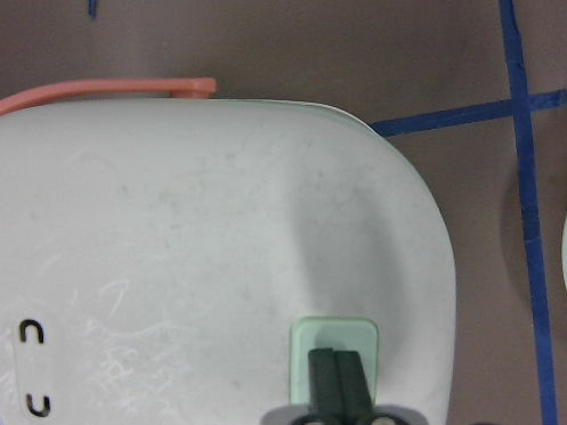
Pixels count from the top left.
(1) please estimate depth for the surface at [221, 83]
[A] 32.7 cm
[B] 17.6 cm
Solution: A
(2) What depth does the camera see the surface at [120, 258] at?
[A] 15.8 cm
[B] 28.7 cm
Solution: A
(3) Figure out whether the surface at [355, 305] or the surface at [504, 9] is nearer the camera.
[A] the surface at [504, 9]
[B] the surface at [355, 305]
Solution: B
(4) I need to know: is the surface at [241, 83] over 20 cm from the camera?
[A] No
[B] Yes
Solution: B
